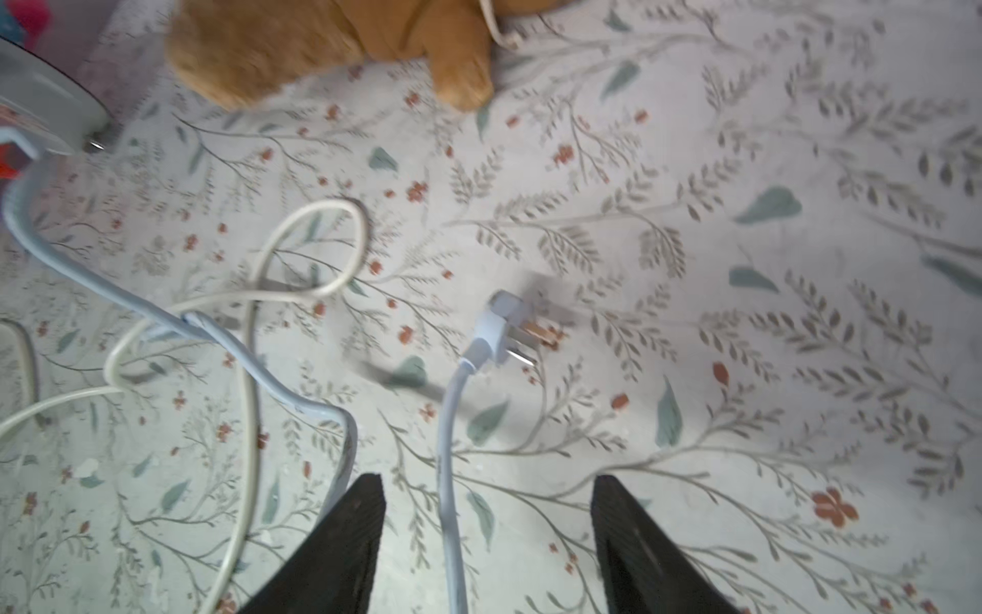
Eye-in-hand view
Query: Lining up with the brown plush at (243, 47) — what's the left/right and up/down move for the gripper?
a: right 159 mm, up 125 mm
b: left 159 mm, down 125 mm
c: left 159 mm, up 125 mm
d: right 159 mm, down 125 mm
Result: c
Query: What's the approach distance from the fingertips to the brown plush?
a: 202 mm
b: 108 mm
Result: a
